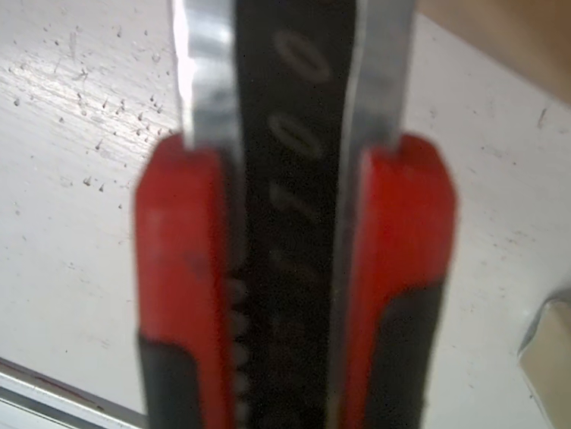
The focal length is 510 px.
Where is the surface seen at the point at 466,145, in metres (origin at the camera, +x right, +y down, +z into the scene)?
(0.078, -0.028, 0.217)

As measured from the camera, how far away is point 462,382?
0.903 feet

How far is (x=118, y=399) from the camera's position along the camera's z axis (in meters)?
0.29

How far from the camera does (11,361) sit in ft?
0.91

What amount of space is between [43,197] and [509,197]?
0.21 m

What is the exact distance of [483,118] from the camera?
0.21 metres

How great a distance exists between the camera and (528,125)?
0.21 m

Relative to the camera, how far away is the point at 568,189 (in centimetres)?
22.4

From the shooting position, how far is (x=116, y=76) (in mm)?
208

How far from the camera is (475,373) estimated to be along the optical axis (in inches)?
10.71

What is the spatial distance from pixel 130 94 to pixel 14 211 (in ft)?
0.26

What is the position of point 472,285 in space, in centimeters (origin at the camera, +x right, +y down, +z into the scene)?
(9.0, 3.1, 24.9)

